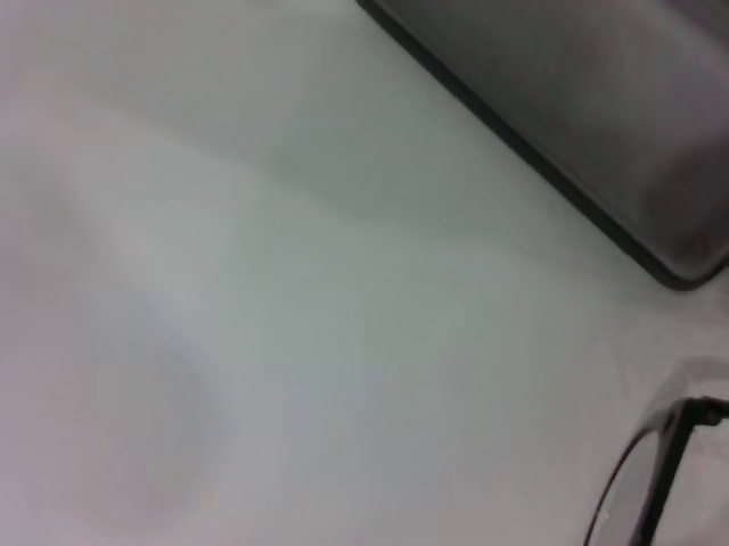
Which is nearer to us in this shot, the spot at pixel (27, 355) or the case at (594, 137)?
case at (594, 137)
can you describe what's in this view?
it's a blurry view of a pale, mostly empty surface with soft shadows on it. a dark grey box-like thing with a black rim and a rounded corner comes in at the top right. at the bottom right there's a thin black frame that looks like part of a pair of glasses.
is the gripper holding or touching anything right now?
i can't see it holding anything, and no gripper is clearly in view.
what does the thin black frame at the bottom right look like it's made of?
probably plastic or metal
